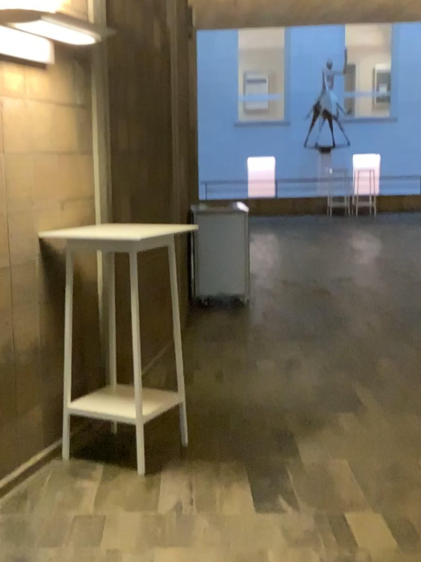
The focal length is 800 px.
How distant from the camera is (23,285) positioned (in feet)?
12.3

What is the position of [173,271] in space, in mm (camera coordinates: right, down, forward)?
(-206, -53, 4344)

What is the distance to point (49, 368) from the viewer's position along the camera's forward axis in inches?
159

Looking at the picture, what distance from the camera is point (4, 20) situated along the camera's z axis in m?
3.48

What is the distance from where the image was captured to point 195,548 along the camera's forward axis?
3.10 m

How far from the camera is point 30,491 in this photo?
11.9ft

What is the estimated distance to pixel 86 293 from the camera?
14.0 feet

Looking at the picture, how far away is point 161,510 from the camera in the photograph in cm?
342

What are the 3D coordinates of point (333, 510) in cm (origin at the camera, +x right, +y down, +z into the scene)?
(51, 96, 342)

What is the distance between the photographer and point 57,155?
4.05 meters

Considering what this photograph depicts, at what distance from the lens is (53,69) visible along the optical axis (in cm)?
394

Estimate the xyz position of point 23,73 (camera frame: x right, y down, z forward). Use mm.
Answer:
(-875, -973, 3665)
